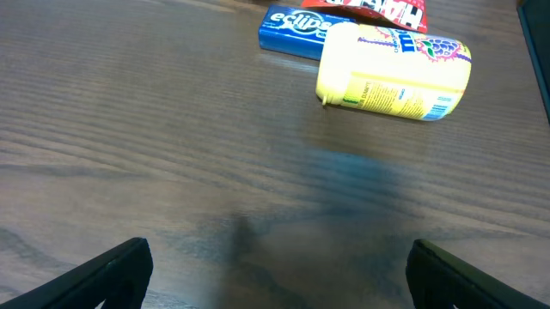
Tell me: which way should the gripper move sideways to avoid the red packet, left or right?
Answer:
left
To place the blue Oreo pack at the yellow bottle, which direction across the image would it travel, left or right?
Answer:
right
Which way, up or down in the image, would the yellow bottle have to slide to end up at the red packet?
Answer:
up
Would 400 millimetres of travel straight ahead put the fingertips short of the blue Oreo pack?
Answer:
no
